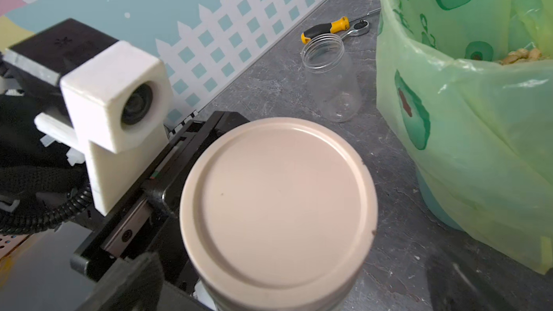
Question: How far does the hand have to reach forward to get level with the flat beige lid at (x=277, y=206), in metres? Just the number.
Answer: 0.022

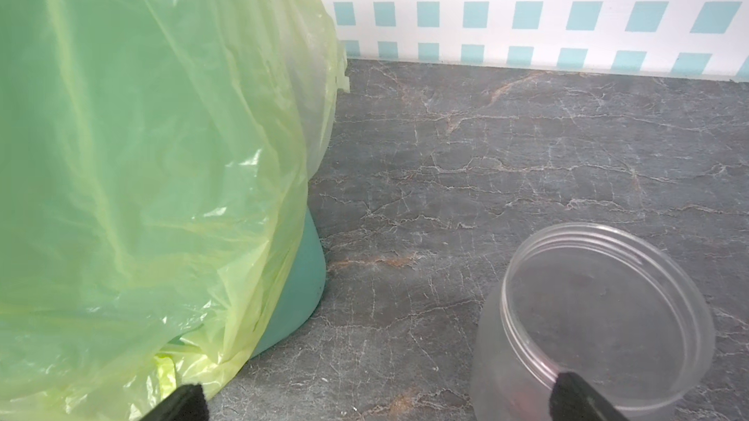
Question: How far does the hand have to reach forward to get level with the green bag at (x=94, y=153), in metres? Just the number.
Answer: 0.039

